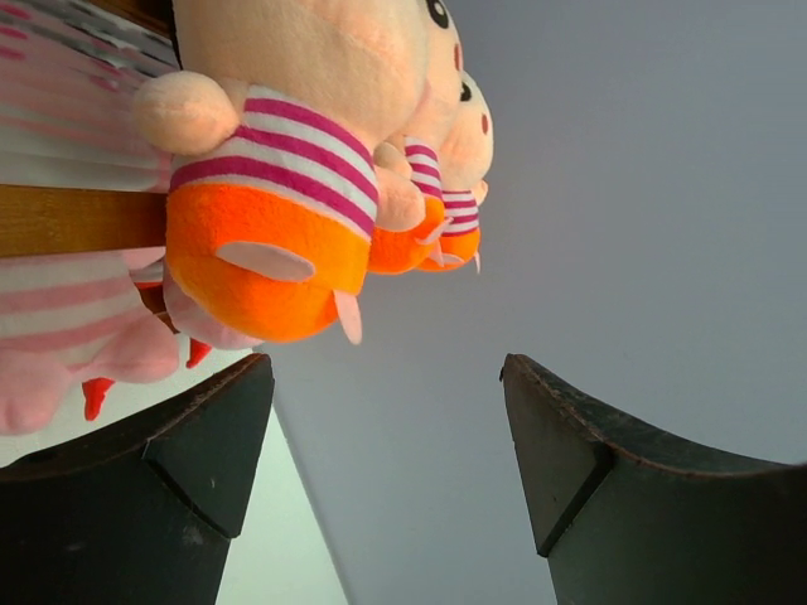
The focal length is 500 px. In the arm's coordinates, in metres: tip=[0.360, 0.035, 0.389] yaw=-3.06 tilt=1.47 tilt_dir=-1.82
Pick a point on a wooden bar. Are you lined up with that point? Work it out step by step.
Wooden bar: pixel (43, 219)
Where the gripper would land if it went straight down: left of the image
Offset right in the image ≈ -0.051 m, after correcting for the viewing angle (in raw pixels, the point is right of the landing spot)
Offset up in the image ≈ 0.037 m
Image right, in the arm's axes = (cos(yaw), sin(yaw)) = (cos(-3.06), sin(-3.06)) = (-0.997, -0.082)
Image up, in the arm's axes = (-sin(yaw), cos(yaw)) = (0.082, -0.997)
Move = offset right × image right + offset up × image up = -0.051 × (-0.997, -0.082) + 0.037 × (0.082, -0.997) = (0.054, -0.033) m
Target = tip + move = (0.360, 0.035) + (0.054, -0.033) = (0.414, 0.002) m
Distance to move = √(0.054² + (-0.033)²) = 0.063 m
Lined up (within 0.02 m)? 0.063 ≥ 0.02, so no
